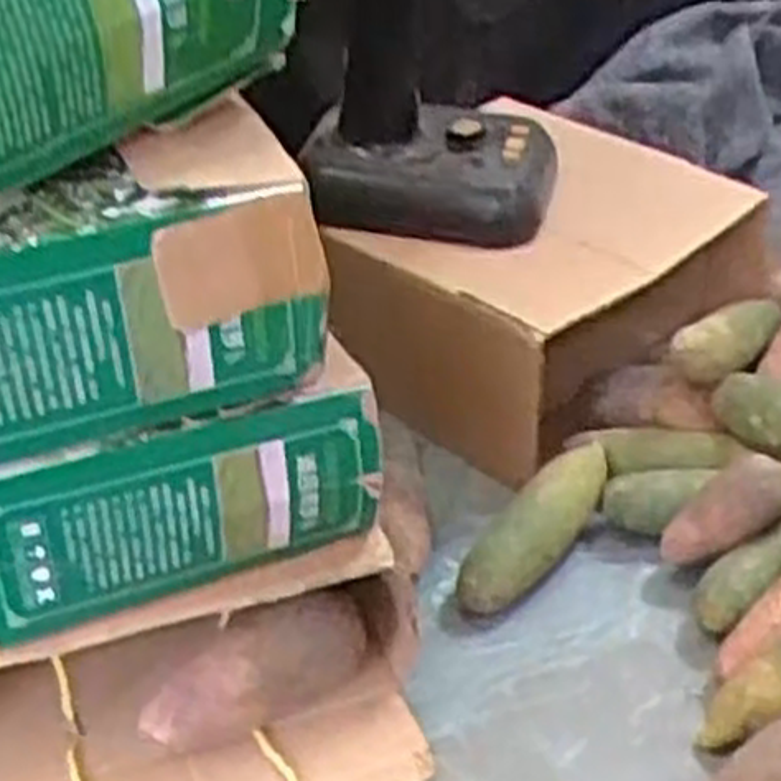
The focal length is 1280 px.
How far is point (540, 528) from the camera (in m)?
1.037
